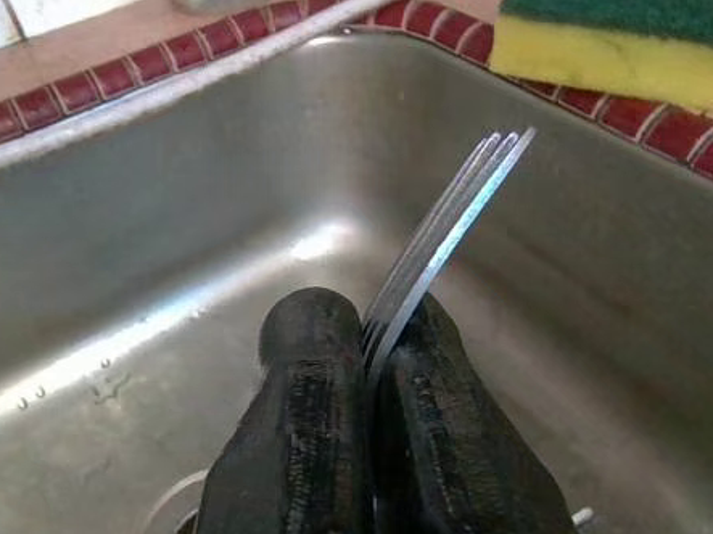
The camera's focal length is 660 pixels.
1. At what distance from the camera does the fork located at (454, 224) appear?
Approximately 8.9 cm
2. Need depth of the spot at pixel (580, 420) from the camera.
Approximately 32.5 cm
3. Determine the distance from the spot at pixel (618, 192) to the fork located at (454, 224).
Approximately 20.0 cm
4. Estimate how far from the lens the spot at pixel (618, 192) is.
Approximately 26.5 cm
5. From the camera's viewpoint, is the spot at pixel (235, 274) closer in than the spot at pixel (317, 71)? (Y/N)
N
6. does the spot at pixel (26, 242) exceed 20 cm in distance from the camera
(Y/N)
Y
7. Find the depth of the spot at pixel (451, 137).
Approximately 32.9 cm
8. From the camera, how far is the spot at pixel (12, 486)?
Approximately 32.5 cm
